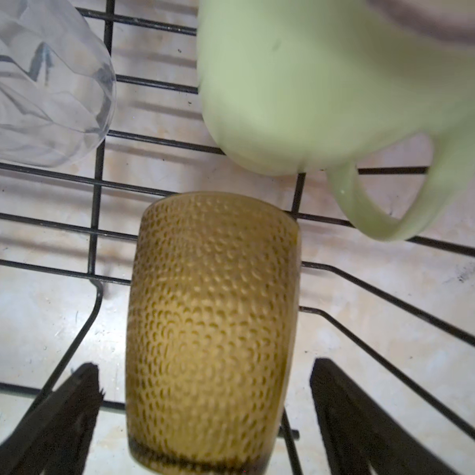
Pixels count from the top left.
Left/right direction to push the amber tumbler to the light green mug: right.
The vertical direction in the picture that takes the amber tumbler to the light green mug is up.
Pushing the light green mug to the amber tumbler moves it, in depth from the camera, farther
